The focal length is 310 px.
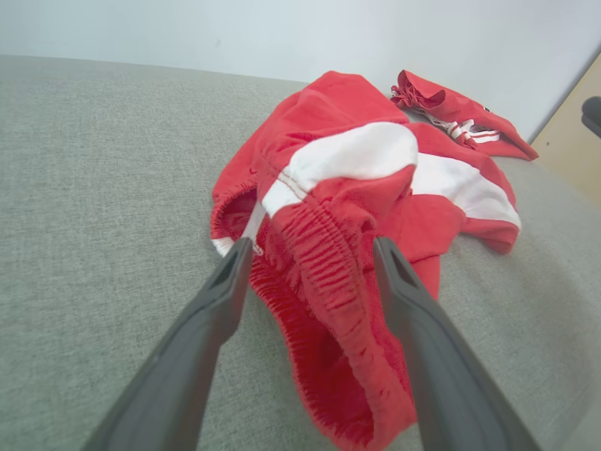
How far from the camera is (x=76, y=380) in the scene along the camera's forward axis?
0.112m

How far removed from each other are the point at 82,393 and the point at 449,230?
0.225m

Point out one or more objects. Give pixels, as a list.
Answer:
- ribbed waistband [333,270]

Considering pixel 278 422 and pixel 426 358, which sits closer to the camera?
pixel 426 358

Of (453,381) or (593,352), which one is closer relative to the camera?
(453,381)

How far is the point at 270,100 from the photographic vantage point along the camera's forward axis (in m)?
0.339

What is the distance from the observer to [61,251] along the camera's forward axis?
0.470 feet

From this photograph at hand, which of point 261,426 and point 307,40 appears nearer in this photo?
point 261,426

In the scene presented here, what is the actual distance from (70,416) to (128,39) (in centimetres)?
53.7

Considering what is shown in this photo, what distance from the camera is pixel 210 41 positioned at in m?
0.519

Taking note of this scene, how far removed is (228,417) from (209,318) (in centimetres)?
7.2

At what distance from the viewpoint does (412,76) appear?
18.42 inches

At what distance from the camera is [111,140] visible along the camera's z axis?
20.7 cm

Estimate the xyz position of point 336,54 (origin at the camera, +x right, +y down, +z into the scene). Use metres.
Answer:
(0.074, -0.348, 0.628)

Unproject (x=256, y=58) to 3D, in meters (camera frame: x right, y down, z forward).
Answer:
(-0.080, -0.306, 0.569)

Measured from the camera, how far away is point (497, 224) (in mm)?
246

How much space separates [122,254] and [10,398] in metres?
0.070

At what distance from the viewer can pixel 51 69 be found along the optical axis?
269 mm
